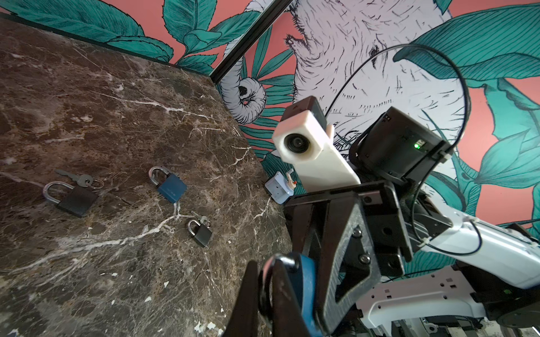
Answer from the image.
In centimetres, what is the displacement from the camera's optical center to the key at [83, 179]? Use the axes x right, y down, z forward.
(-25.3, 2.3, 26.4)
I need the 3D location of the dark blue padlock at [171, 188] in the camera's coordinate frame (x right, y down, z forward). What is it in centimetres?
(-17.2, 4.6, 35.2)
